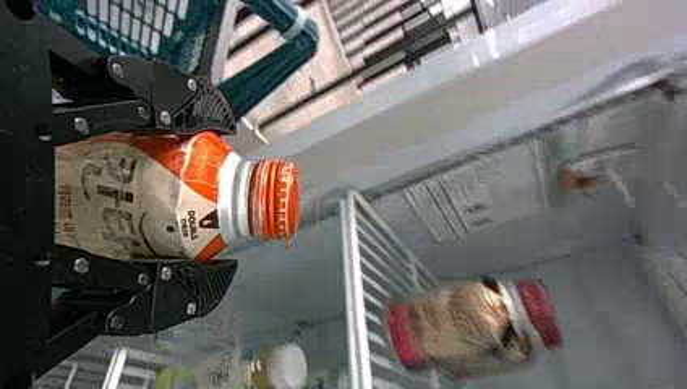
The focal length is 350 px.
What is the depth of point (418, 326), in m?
0.284
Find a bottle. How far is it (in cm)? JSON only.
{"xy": [473, 328], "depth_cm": 26.9}
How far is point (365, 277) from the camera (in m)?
0.318
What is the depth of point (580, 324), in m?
0.488
